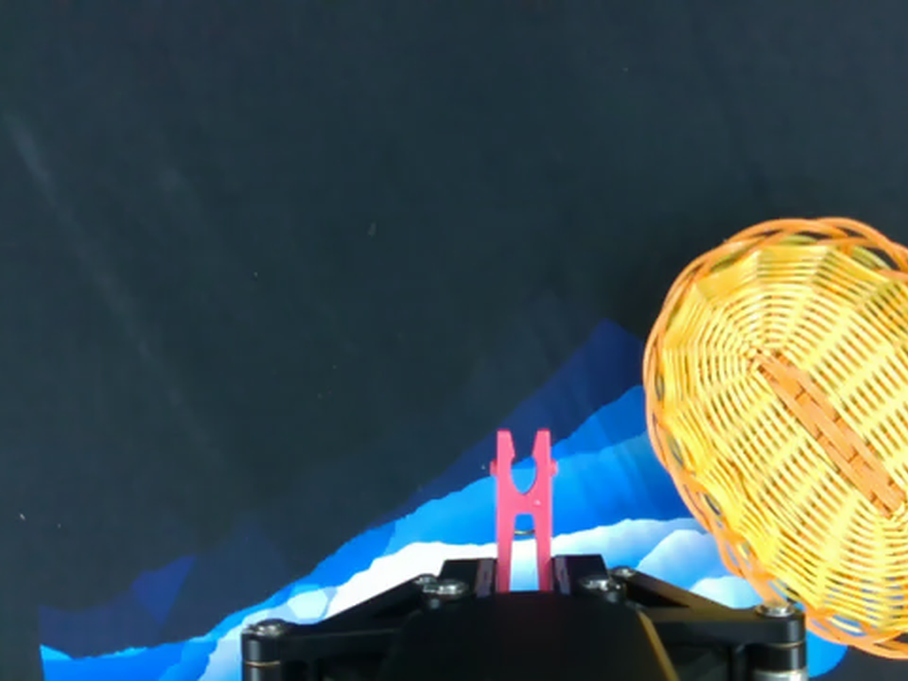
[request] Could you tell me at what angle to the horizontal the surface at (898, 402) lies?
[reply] About 8°
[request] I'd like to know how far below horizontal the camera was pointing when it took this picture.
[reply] About 79°
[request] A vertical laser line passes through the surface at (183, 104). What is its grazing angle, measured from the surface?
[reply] About 90°
